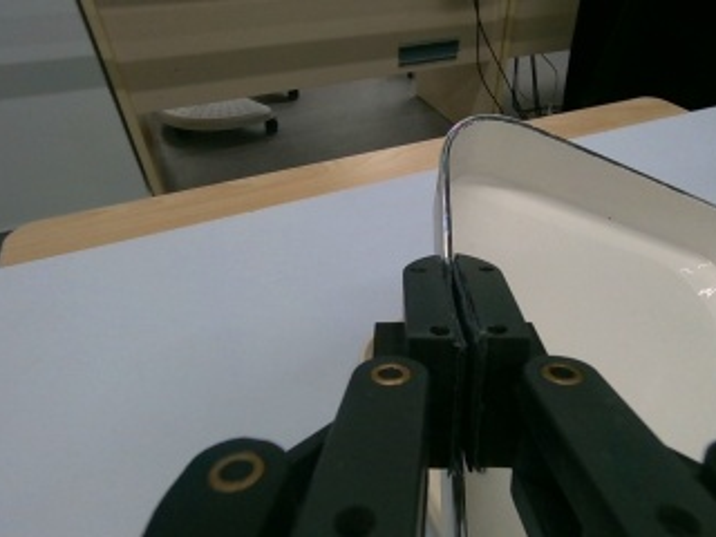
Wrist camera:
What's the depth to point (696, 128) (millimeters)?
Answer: roughly 524 mm
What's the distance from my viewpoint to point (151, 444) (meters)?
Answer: roughly 0.258 m
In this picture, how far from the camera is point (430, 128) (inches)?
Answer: roughly 71.5 in
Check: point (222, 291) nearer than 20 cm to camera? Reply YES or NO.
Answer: NO
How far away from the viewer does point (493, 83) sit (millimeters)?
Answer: roughly 1586 mm
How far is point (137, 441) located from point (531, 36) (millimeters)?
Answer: roughly 1664 mm
